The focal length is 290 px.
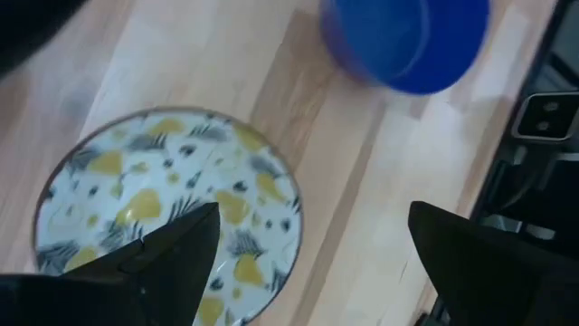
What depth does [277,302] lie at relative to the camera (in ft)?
0.738

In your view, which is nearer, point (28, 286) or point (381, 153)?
point (28, 286)

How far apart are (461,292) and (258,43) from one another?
18.2cm

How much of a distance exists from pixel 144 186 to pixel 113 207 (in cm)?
2.0

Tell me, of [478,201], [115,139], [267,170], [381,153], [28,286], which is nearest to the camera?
[28,286]

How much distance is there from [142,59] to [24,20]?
0.058 metres

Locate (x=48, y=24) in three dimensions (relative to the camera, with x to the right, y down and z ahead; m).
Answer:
(-0.133, -0.077, 0.159)

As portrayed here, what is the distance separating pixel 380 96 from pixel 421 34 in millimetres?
60

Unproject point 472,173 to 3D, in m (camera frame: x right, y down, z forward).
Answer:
(0.175, 0.007, 0.280)

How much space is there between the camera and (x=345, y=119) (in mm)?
229

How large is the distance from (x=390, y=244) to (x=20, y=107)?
274 millimetres

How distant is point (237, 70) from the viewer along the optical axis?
0.197 m

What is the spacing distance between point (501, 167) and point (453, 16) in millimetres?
159

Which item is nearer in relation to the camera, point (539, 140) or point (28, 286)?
point (28, 286)

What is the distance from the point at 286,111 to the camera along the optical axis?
8.34 inches

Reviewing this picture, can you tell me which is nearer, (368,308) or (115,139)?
(115,139)

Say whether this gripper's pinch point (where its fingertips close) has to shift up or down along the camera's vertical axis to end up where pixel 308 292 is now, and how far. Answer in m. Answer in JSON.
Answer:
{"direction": "down", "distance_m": 0.081}

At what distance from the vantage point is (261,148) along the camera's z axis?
154 mm

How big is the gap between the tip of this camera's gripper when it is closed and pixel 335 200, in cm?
12.7

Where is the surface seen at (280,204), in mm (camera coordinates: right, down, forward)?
(-7, 21, 166)

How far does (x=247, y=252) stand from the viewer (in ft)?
0.575

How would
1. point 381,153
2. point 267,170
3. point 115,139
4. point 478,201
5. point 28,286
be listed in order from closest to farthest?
point 28,286
point 115,139
point 267,170
point 381,153
point 478,201

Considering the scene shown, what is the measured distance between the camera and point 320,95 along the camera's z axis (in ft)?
0.720

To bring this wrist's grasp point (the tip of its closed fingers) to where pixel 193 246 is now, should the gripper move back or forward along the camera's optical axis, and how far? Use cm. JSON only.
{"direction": "back", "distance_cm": 2.7}

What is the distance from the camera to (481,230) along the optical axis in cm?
7.9

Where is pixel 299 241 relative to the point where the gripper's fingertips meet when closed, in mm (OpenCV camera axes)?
(-5, 23, 54)

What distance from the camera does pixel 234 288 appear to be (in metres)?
0.167
